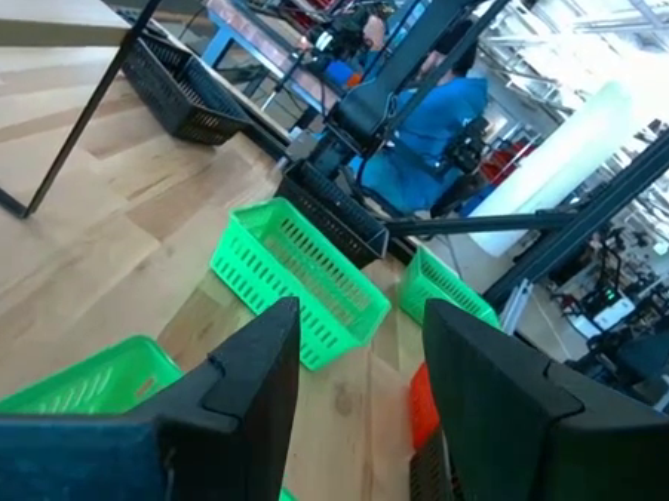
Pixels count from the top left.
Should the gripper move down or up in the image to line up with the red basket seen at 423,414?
down
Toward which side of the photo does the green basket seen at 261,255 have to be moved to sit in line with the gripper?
right
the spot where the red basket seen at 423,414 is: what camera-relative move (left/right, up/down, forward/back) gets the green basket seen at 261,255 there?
right by 14.1 cm / down by 14.7 cm / forward by 4.9 cm
